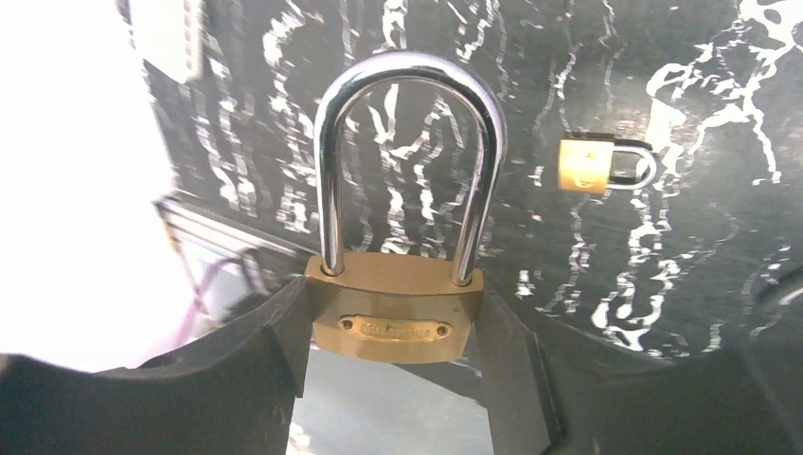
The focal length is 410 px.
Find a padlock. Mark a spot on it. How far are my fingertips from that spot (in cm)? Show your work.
Where the fingertips would meet: at (397, 284), depth ≈ 14.9 cm
Padlock: at (394, 303), depth ≈ 13.5 cm
Ahead = object depth − fingertip depth = 13.5 − 14.9 = -1.4 cm
Right of the fingertips ≈ -0.1 cm
Down from the fingertips ≈ 0.5 cm
Straight-line distance = √(ahead² + right² + down²) = √((-1.4)² + (-0.1)² + 0.5²) = 1.5 cm
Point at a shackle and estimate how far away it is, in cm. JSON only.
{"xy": [397, 65], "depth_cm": 10.1}
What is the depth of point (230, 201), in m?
0.543
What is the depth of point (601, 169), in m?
0.267
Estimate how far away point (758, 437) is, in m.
0.034
